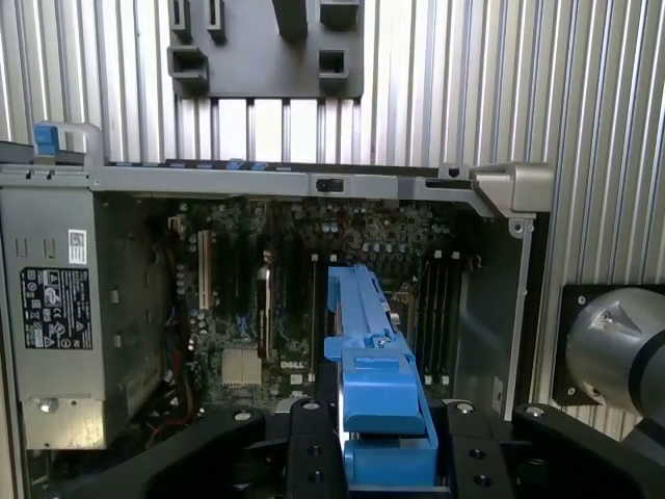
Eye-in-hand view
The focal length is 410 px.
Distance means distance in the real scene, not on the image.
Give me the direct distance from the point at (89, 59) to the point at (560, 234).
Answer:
569 millimetres
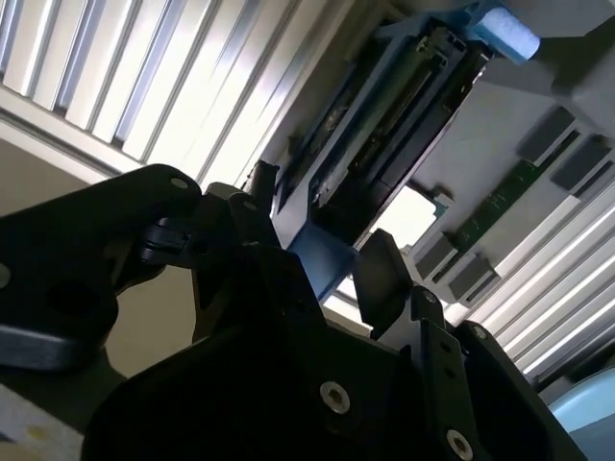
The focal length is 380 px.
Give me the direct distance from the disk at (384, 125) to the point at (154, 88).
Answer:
194 millimetres
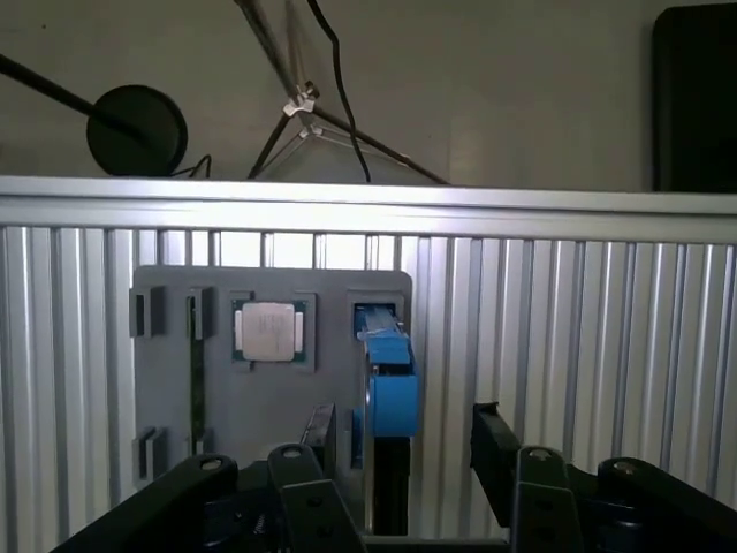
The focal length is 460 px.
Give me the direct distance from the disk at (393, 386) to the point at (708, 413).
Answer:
318 millimetres
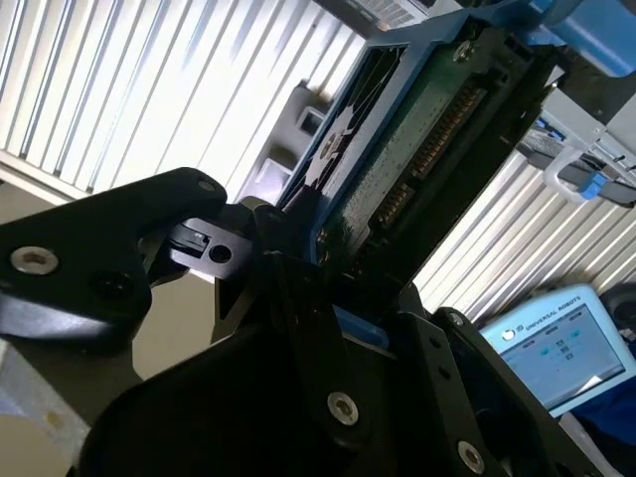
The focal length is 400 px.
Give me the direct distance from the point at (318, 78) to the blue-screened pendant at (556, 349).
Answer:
499 millimetres
